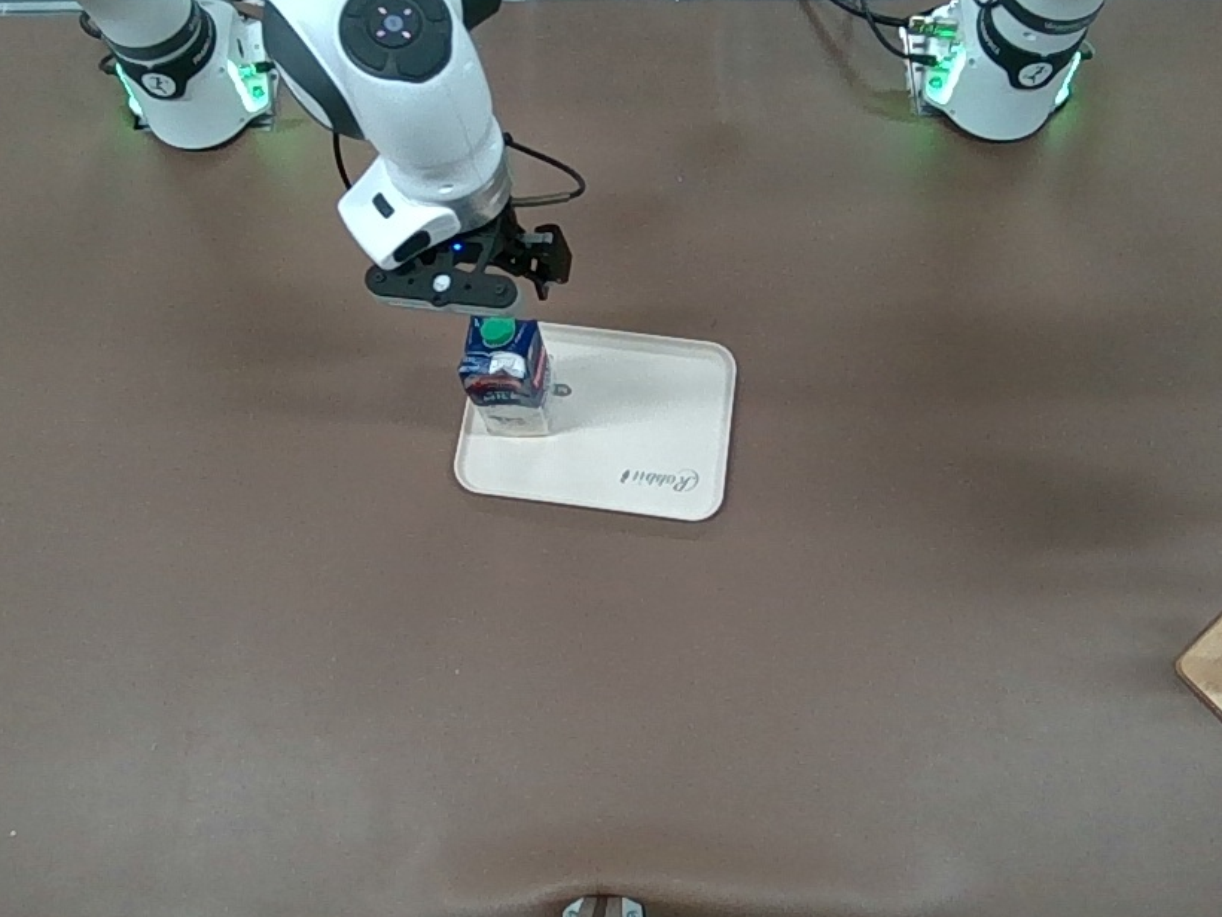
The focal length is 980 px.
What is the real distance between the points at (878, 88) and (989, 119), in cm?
15.1
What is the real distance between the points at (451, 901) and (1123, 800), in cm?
67.6
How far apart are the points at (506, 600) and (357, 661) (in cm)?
17.1
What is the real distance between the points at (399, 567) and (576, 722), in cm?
25.7
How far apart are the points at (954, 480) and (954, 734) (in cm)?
27.6
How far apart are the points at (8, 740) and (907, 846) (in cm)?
93.0
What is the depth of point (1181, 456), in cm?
111.3
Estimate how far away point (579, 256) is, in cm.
122.1
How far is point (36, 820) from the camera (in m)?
1.00
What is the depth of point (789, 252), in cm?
121.3
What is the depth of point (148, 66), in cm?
114.3
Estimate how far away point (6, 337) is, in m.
1.20
